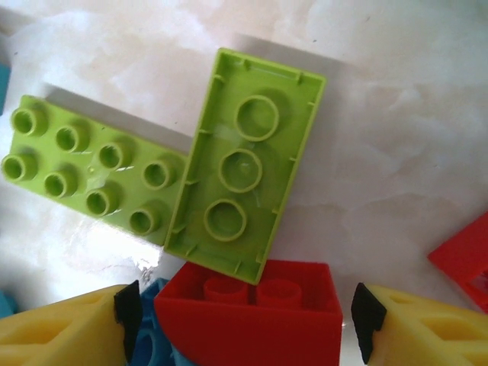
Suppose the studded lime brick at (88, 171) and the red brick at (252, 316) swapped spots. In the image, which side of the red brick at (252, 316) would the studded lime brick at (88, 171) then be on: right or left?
right
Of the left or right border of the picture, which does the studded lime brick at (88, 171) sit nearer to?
left
